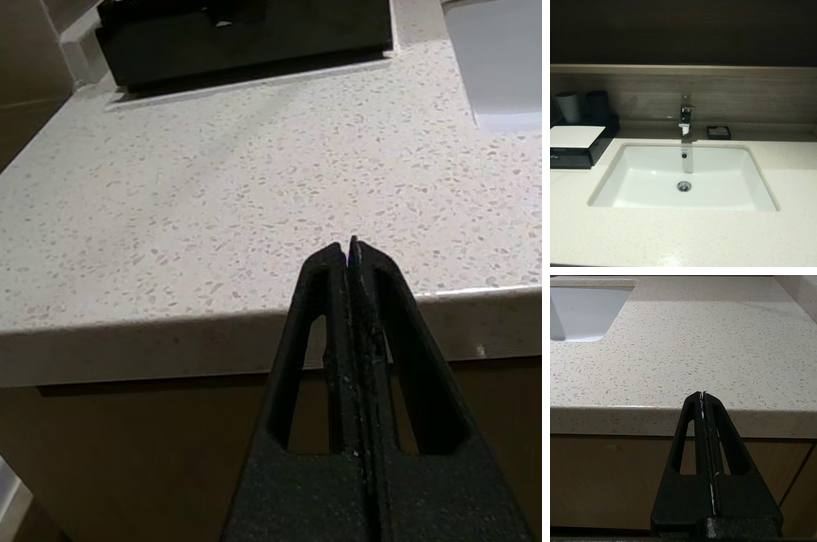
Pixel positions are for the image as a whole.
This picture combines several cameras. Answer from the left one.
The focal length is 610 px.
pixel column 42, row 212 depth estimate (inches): 14.7
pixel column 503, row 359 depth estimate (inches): 10.5
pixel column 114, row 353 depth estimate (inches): 11.3
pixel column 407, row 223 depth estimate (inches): 11.2
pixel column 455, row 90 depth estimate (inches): 15.1
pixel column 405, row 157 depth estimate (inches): 13.0
